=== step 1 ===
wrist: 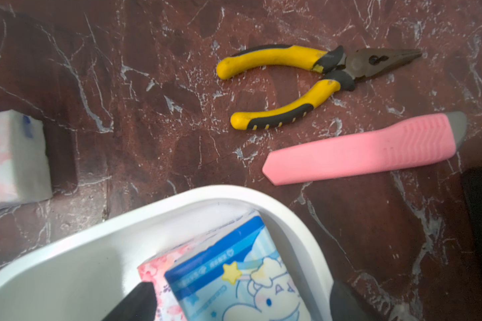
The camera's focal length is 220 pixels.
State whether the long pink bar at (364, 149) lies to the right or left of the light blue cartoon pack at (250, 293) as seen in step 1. Right.
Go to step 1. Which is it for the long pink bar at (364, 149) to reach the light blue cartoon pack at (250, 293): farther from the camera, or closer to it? Closer.
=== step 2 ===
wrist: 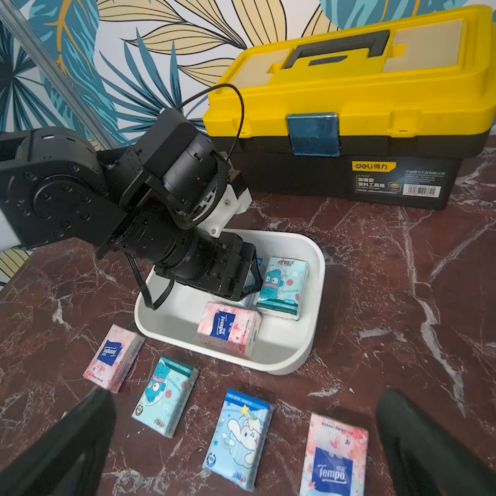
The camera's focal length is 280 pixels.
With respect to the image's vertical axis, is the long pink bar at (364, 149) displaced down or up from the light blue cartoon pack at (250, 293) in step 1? Up.
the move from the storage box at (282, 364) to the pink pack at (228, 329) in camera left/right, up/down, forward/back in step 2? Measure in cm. 5.8 centimetres left, 1.0 centimetres up, 7.8 centimetres forward.
